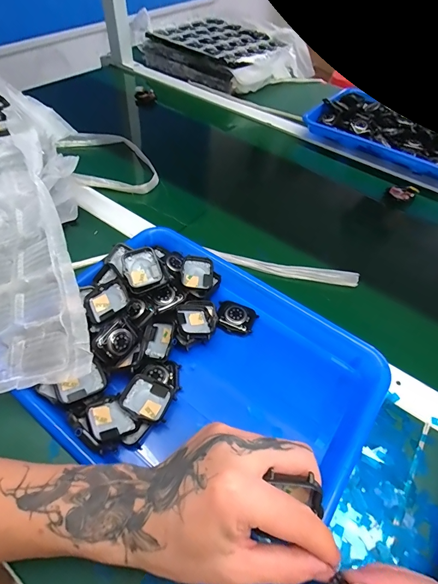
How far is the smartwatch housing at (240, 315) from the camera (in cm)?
37.5
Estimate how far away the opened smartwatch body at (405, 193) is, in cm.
56.0
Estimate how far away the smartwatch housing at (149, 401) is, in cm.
30.3
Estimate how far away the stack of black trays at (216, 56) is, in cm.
84.3
